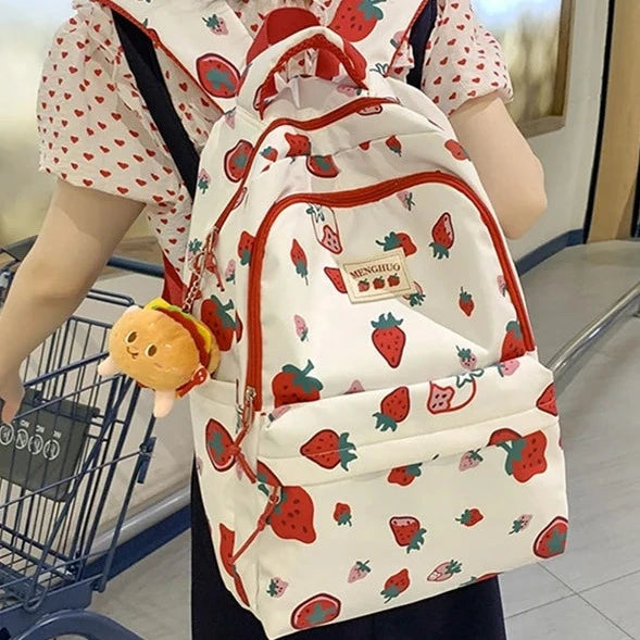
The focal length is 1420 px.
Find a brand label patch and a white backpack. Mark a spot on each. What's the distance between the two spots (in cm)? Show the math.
Brand label patch: at (377, 277), depth: about 106.6 cm
White backpack: at (360, 352), depth: about 104.7 cm
Gap across the image: about 5.8 cm
Depth gap = 106.6 - 104.7 = 1.9 cm
Total distance = sqrt(gap across the image^2 + depth gap^2) = sqrt(5.8^2 + 1.9^2) = 6.1 cm
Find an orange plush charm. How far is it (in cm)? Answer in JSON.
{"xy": [161, 352], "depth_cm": 104.4}
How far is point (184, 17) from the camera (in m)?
1.044
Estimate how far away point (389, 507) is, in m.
1.087
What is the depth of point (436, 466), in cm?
109.7
